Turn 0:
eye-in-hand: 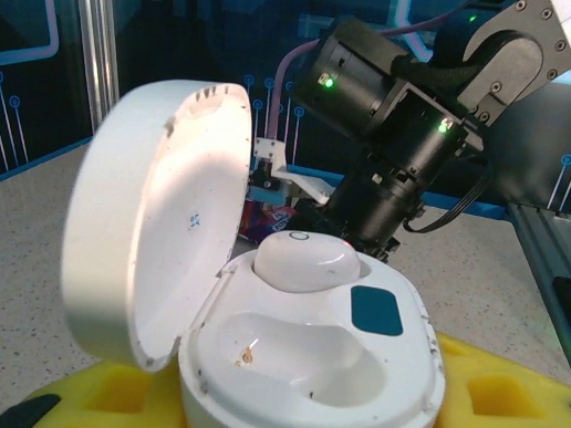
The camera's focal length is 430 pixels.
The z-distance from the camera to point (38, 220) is 20.6 inches.
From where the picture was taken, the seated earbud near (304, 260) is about 3.5 inches away.
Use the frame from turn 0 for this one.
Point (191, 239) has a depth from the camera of 3.9 inches.
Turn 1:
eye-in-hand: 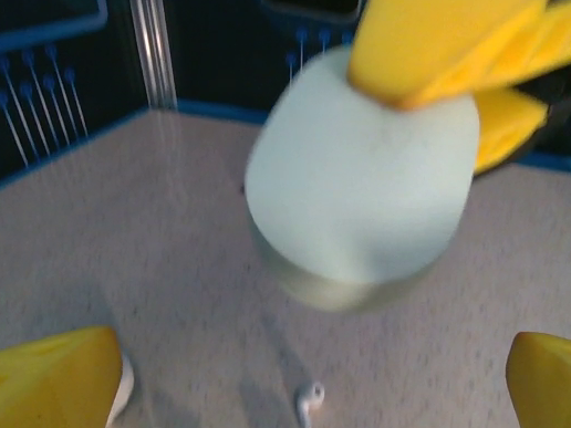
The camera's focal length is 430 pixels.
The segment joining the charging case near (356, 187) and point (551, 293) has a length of 14.5 inches.
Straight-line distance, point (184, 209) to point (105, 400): 15.9 inches.
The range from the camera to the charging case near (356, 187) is 2.9 inches.
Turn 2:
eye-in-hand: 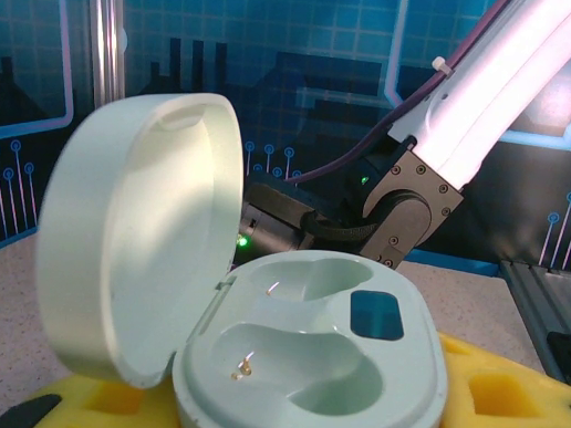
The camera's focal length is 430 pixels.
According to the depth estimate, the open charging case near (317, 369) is 2.5 inches from the camera.
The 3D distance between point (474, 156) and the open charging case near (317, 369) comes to 10.3 inches.
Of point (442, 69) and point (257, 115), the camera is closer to point (442, 69).
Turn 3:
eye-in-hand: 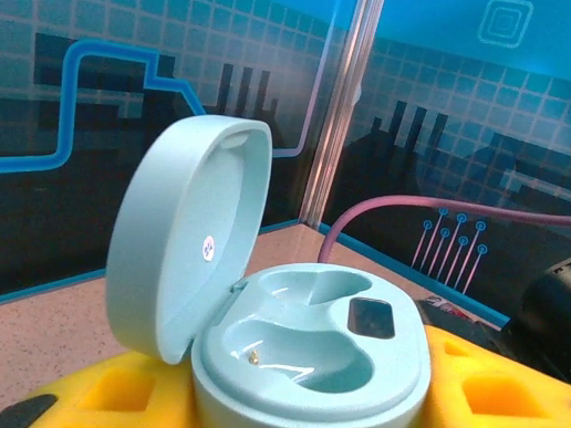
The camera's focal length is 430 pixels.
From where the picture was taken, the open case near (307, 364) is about 2.8 inches away.
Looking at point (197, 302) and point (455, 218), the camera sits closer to point (197, 302).
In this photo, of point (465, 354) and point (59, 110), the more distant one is point (59, 110).
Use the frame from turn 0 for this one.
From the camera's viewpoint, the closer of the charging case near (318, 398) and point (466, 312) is the charging case near (318, 398).
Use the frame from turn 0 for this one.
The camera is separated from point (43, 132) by 27.7 inches.
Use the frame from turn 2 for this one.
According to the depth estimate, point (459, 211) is 27.7 inches from the camera.
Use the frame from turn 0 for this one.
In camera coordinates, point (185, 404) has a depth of 2.7 inches.
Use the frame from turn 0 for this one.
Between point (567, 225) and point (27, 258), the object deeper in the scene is point (567, 225).
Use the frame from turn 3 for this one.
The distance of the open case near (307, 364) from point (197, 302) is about 1.0 inches.
